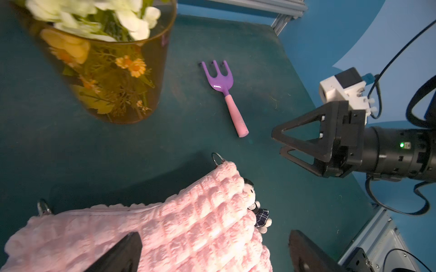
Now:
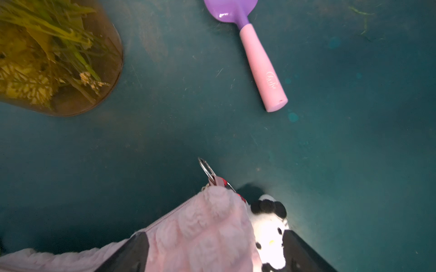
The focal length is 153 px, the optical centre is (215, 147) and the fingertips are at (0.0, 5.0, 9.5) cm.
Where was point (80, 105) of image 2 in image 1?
[134, 119]
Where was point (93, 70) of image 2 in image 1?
[146, 100]
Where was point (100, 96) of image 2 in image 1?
[146, 115]
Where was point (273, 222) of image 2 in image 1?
[248, 185]
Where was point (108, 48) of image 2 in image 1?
[156, 90]
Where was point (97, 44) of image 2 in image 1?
[155, 87]
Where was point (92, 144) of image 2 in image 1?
[135, 144]
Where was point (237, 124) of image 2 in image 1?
[224, 142]
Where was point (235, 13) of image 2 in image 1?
[223, 88]
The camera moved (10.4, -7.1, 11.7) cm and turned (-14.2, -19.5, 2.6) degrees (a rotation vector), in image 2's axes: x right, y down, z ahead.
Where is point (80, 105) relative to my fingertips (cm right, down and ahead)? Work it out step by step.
Same point in image 1: (134, 119)
Lens distortion: small
With the camera's turn undone = (134, 119) rotated by (14.2, 19.5, -2.6) degrees = (187, 85)
Shift in x = 187 - 80 = 107 px
Pixels from centre = 187 - 215 = -28 px
Depth = (focal length * move right - pixels from centre * move ahead) / shift = (153 * 10.4 - (-28) * 11.7) / 107 = (1591.2 - (-327.6)) / 107 = 1918.8 / 107 = 17.9 cm
Right of the camera ≈ -15.8 cm
Down from the camera ≈ -4.7 cm
From the fingertips = (right, down, depth) - fingertips = (-15.8, -4.7, 17.9) - (0.0, 5.0, 9.5) = (-15.8, -9.7, 8.4) cm
Between the fingers? no
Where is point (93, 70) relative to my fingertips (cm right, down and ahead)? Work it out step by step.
Same point in image 1: (146, 100)
Lens distortion: small
With the camera's turn undone = (146, 100) rotated by (14.2, 19.5, -2.6) degrees = (196, 63)
Shift in x = 196 - 93 = 103 px
Pixels from centre = 196 - 215 = -19 px
Depth = (focal length * move right - pixels from centre * move ahead) / shift = (153 * 10.4 - (-19) * 11.7) / 103 = (1591.2 - (-222.3)) / 103 = 1813.5 / 103 = 17.6 cm
Right of the camera ≈ -14.0 cm
Down from the camera ≈ -8.4 cm
From the fingertips = (right, down, depth) - fingertips = (-14.0, -8.4, 17.6) - (0.0, 5.0, 9.5) = (-14.0, -13.4, 8.1) cm
Between the fingers? no
